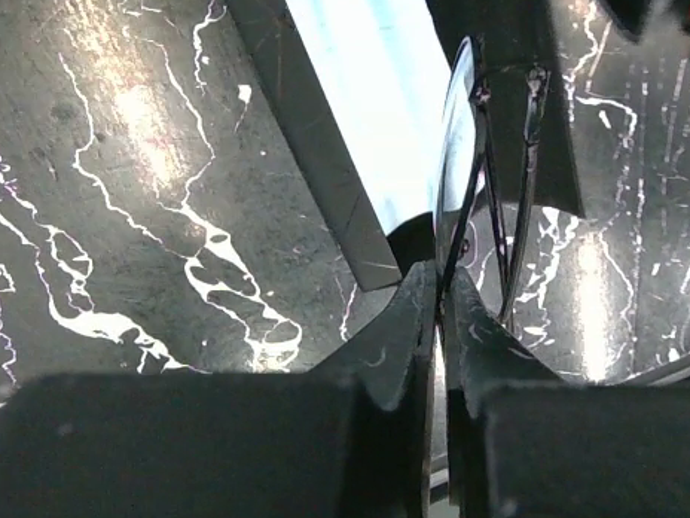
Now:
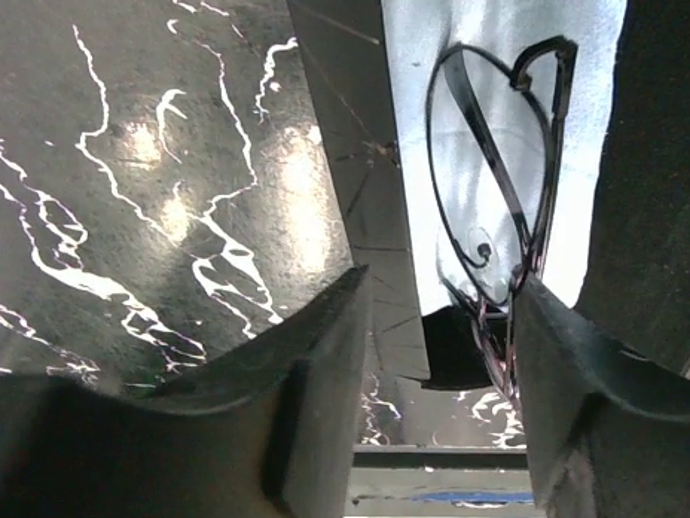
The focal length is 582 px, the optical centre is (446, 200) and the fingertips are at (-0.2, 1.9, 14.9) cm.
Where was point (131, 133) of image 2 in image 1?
[112, 138]
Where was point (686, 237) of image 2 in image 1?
[516, 50]
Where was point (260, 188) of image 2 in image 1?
[219, 159]
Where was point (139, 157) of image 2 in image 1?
[121, 160]
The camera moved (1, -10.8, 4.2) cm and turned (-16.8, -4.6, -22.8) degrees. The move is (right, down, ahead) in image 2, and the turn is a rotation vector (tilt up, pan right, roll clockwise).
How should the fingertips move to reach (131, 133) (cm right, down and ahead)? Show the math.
Same point in image 1: (112, 138)
Lens distortion: small
Corrected for the turn = (112, 138) rotated by (16.8, 4.6, 22.8) degrees = (225, -164)
Parallax in y = -164 − 133 = -297 px
Pixels from centre = -164 − 200 = -364 px
Depth = (focal length × move down − pixels from centre × move ahead) ÷ parallax = (582 × (-10.8) − (-364) × 4.2) ÷ (-297) = (-6285.6 − (-1528.8)) ÷ (-297) = -4756.8 ÷ (-297) = 16.0 cm
Right of the camera ≈ -8.8 cm
Down from the camera ≈ -1.9 cm
Offset = (right, down, depth) − fingertips = (-8.8, -1.9, 16.0) − (-0.2, 1.9, 14.9) = (-8.6, -3.8, 1.1) cm
Between the fingers? no
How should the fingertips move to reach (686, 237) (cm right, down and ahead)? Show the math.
Same point in image 1: (516, 50)
Lens distortion: small
Corrected for the turn = (516, 50) rotated by (16.8, 4.6, 22.8) degrees = (672, -96)
Parallax in y = -96 − 237 = -333 px
Pixels from centre = -96 − 200 = -296 px
Depth = (focal length × move down − pixels from centre × move ahead) ÷ parallax = (582 × (-10.8) − (-296) × 4.2) ÷ (-333) = (-6285.6 − (-1243.2)) ÷ (-333) = -5042.4 ÷ (-333) = 15.1 cm
Right of the camera = (x − centre x) × depth ÷ focal length = (686 − 446) × 15.1 ÷ 582 = 6.2 cm
Down from the camera = (y − centre y) × depth ÷ focal length = (237 − 200) × 15.1 ÷ 582 = 1.0 cm
Offset = (right, down, depth) − fingertips = (6.2, 1.0, 15.1) − (-0.2, 1.9, 14.9) = (6.4, -0.9, 0.2) cm
Between the fingers? no
